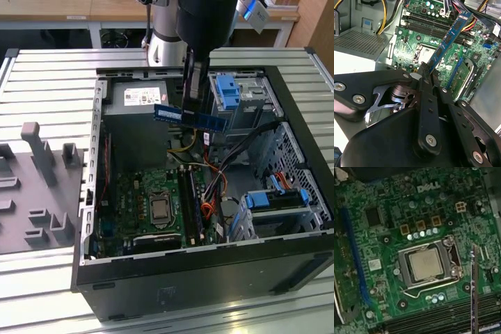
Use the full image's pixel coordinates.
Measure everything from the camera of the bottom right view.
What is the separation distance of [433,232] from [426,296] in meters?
0.073

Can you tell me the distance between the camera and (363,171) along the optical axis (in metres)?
0.266

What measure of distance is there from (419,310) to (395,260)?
6.2cm

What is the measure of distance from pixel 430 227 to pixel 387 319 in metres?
0.114

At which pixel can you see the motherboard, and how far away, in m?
(465, 212), 0.340 m

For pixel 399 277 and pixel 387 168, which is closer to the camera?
pixel 387 168

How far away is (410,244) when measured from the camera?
34.6cm

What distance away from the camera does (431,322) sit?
34.2 cm

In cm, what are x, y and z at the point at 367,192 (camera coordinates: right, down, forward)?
(-5.6, -6.7, 35.2)

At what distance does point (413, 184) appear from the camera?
34.6 centimetres

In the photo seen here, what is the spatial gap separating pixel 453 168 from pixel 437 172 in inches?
0.74

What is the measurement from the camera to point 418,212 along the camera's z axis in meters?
0.346

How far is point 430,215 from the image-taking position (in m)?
0.344

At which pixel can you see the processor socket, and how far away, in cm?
[424, 264], 34.2 cm

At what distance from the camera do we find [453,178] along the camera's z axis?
339mm

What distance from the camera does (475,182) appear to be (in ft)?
1.109

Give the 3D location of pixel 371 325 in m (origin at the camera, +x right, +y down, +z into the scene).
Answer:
(-0.050, 0.084, 0.352)
